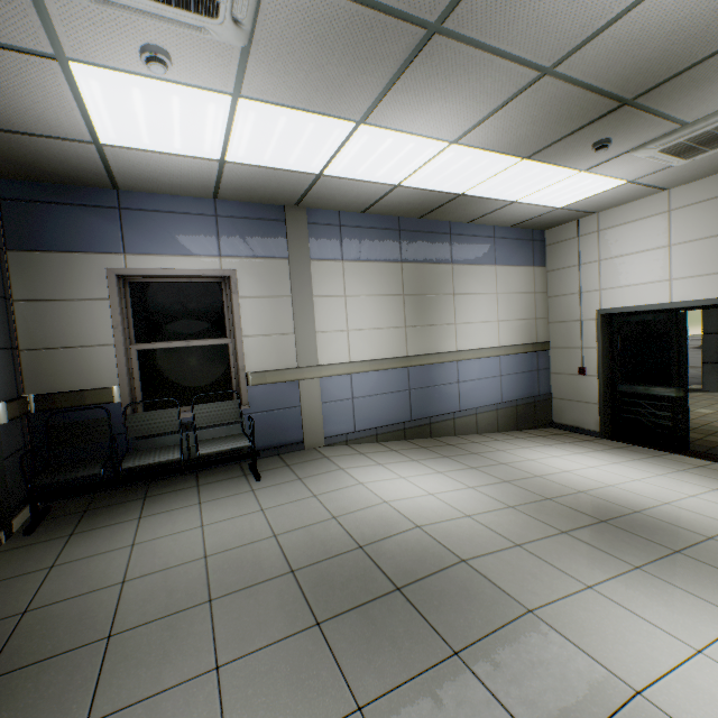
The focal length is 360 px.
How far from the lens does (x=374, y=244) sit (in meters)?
5.37

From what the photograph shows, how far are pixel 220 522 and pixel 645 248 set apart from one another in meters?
6.85

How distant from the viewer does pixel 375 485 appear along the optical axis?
3645mm

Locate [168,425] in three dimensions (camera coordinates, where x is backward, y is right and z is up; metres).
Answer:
(-4.04, -2.14, -0.75)

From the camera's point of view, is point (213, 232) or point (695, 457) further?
point (695, 457)

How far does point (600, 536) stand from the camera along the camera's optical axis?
8.95 ft

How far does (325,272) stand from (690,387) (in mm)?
11146

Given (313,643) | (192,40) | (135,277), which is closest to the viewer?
(313,643)

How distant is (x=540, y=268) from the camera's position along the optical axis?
6.98m

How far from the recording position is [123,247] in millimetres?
4000

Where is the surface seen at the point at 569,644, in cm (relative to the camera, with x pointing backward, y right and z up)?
(-168, 98, -133)

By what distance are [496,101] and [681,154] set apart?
266 centimetres

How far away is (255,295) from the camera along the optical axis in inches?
182

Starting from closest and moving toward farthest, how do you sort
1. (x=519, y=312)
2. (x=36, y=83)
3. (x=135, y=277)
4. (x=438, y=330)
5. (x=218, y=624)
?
(x=218, y=624)
(x=36, y=83)
(x=135, y=277)
(x=438, y=330)
(x=519, y=312)

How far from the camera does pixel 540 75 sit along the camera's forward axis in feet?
8.61

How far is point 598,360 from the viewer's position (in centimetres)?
628

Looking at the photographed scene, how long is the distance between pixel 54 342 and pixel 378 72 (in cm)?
399

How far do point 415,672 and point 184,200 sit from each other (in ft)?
15.8

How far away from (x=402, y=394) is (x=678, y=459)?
3985 mm

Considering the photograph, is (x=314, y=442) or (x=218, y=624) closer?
(x=218, y=624)

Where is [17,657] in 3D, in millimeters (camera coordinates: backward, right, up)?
(-1822, -1734, -1518)

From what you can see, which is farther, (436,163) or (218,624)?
(436,163)

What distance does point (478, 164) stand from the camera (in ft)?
12.9
